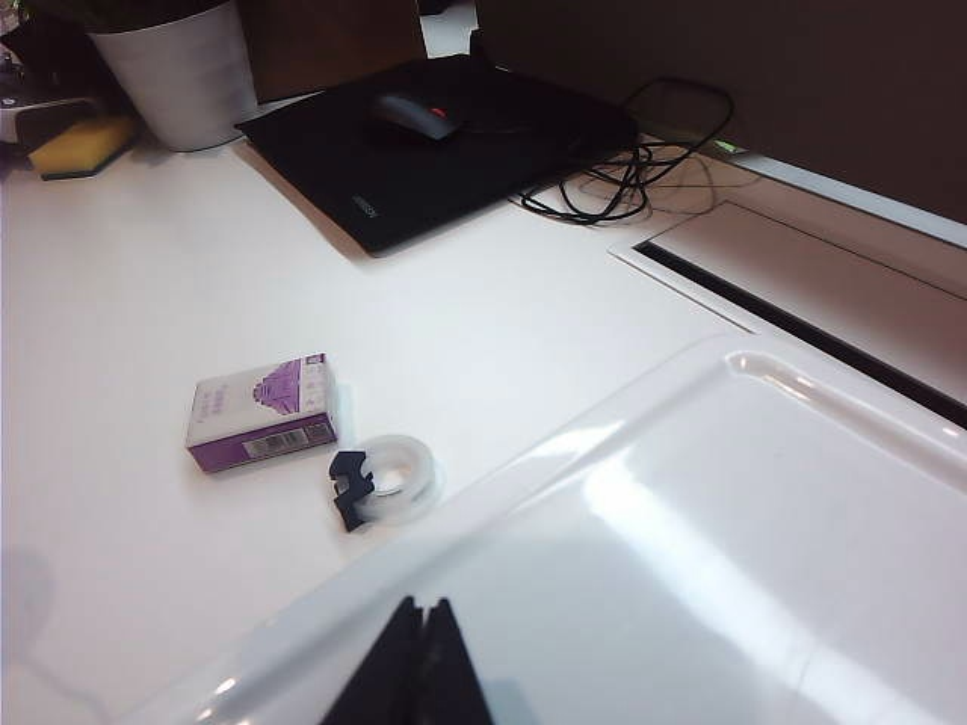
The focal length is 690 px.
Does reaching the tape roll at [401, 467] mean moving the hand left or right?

Left.

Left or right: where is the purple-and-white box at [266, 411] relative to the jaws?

Left.

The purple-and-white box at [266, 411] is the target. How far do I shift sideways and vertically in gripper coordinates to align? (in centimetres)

Left: 11.6 centimetres, then down: 13.3 centimetres.

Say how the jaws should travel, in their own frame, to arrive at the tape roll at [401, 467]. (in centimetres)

Left: 4.0 centimetres, then down: 14.1 centimetres, then forward: 19.9 centimetres.

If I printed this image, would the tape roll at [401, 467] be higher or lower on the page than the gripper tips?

Higher.

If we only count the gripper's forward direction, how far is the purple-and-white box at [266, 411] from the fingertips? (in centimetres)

23.3 centimetres.

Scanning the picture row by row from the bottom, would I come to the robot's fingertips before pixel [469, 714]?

No.

